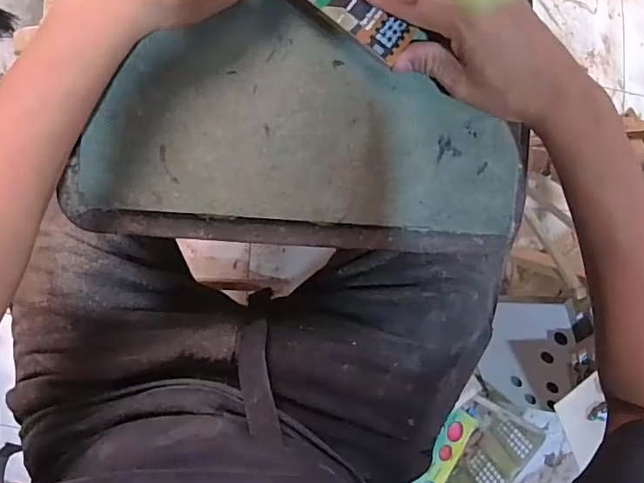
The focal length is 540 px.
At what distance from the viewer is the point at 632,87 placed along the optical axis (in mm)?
1169

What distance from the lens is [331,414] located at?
0.467m

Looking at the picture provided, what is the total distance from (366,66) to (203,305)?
244 millimetres

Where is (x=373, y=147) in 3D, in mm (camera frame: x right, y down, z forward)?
(38, -67, 389)

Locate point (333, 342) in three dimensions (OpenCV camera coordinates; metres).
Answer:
(0.012, 0.090, 0.478)

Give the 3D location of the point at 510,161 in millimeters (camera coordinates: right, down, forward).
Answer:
(153, -61, 412)

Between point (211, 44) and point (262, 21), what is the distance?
0.131ft

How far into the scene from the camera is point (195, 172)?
0.369 meters

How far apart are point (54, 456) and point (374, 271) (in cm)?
34.3

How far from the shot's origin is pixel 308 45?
1.211 feet

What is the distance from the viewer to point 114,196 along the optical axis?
363 millimetres

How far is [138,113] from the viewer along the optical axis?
1.161 ft

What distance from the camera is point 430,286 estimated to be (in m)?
0.482

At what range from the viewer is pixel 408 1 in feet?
1.080

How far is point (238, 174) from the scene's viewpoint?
375mm
